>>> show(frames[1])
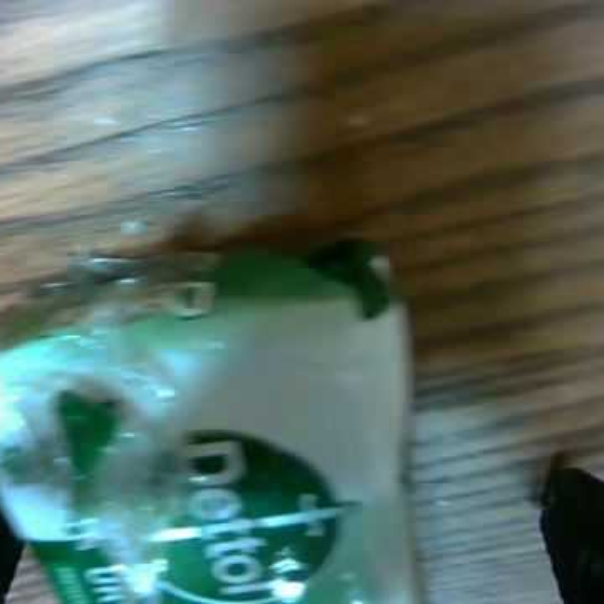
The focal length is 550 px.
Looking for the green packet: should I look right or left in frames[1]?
left
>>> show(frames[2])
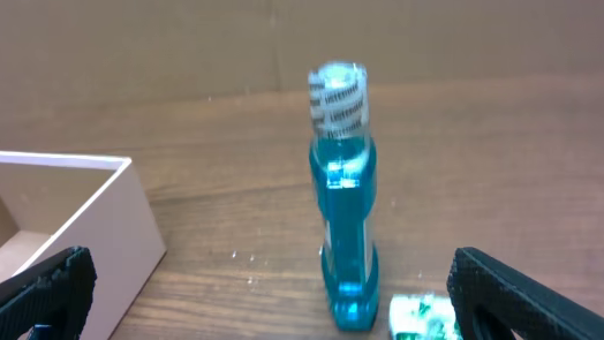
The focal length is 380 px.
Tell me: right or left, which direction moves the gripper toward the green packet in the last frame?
right
